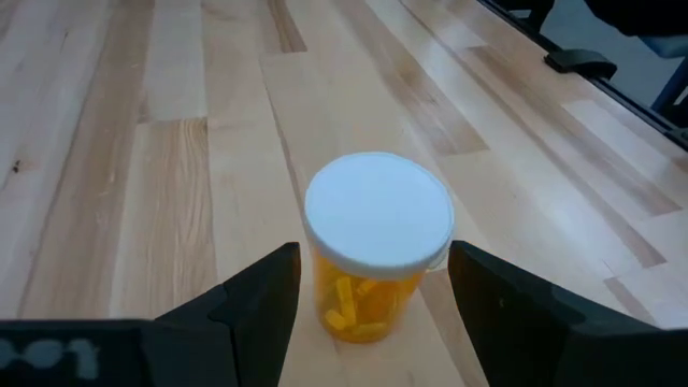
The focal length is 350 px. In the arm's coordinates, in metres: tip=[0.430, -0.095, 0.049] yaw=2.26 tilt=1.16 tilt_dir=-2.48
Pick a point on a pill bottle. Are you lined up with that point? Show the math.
Pill bottle: pixel (378, 209)
Going straight down, the gripper lands at: (378, 258)
Gap right in the picture ≈ -0.002 m
Gap up in the picture ≈ 0.005 m
Picture right, in the arm's axes = (cos(yaw), sin(yaw)) = (cos(2.26), sin(2.26)) = (-0.636, 0.772)
Picture up, in the arm's axes = (-sin(yaw), cos(yaw)) = (-0.772, -0.636)
Move = gap right × picture right + gap up × picture up = -0.002 × (-0.636, 0.772) + 0.005 × (-0.772, -0.636) = (-0.003, -0.005) m
New position = tip + move = (0.430, -0.095) + (-0.003, -0.005) = (0.427, -0.100) m
Distance to move = √((-0.003)² + (-0.005)²) = 0.006 m
Lined up (within 0.02 m)? 0.006 < 0.02, so yes
